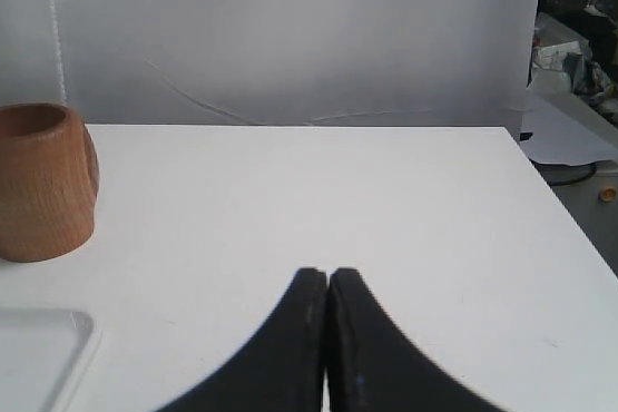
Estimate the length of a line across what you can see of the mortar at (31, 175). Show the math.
Actual size ~ 13.4 cm
Opposite edges: (31, 104), (31, 262)
Size in the image = 262 - 104 = 158 px
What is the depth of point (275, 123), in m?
0.83
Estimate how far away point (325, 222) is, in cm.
51.3
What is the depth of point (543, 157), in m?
0.88
